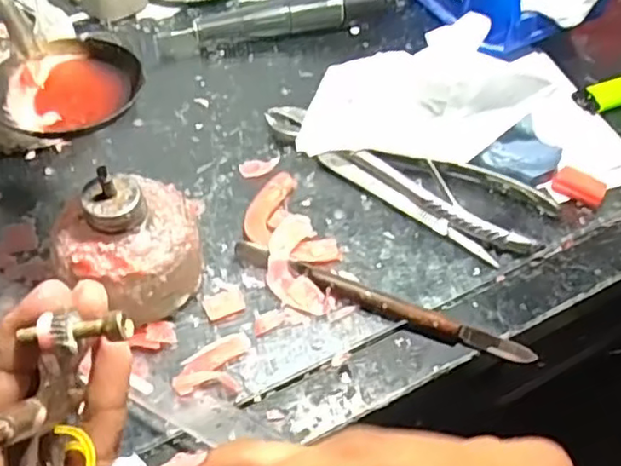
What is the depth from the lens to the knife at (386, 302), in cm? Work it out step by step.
Edges: (235, 249), (533, 362)
Actual size across the line of sight ~ 17.8 cm
Size in the image = sqrt((533 - 235)**2 + (362 - 249)**2) = 319 px
Focal length ~ 650 px
Depth = focal length * actual size / size in the image = 650 * 17.8 / 319 = 36.3 cm
